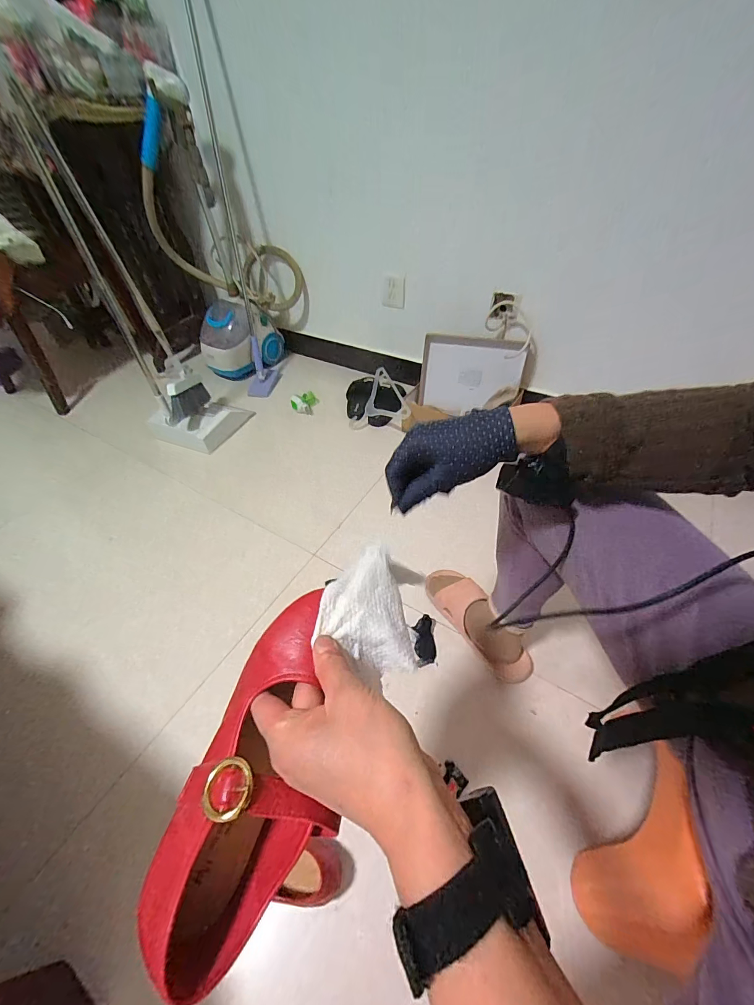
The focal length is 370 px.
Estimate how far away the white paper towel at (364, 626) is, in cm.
30.6
